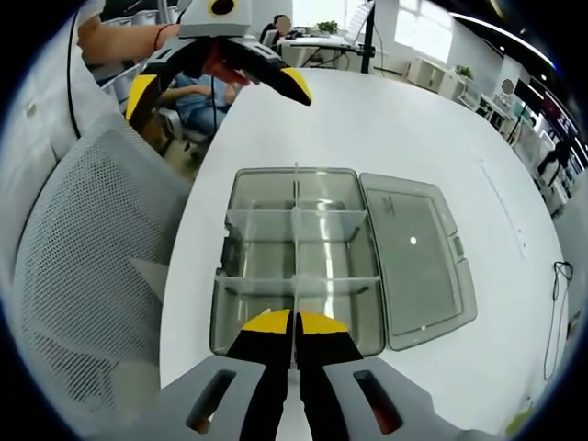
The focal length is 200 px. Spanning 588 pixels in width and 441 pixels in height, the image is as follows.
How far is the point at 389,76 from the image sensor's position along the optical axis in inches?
112.81

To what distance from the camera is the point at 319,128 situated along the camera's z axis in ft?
0.96

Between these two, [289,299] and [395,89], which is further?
[395,89]

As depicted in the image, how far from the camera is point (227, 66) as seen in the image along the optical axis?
16.0cm

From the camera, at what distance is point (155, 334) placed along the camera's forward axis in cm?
15.1

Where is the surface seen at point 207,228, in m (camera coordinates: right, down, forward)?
(-0.095, 0.004, 0.197)

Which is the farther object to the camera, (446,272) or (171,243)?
(171,243)

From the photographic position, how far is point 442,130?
334 mm

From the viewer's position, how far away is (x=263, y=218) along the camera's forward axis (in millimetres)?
151

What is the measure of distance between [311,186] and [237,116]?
25.4cm

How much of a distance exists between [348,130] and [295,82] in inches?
6.90

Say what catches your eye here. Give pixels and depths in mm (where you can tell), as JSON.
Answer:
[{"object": "plastic box", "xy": [221, 277], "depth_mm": 118}, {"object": "thin clear divider", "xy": [296, 241]}, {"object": "lid", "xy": [415, 249], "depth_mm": 159}]

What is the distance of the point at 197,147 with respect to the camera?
1.38 meters

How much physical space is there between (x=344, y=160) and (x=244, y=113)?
0.745 feet

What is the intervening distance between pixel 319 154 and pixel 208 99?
3.305 ft

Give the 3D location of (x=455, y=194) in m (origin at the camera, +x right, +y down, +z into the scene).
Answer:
(0.250, -0.048, 0.224)

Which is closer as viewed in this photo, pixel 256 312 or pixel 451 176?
pixel 256 312

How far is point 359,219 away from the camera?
0.495 feet
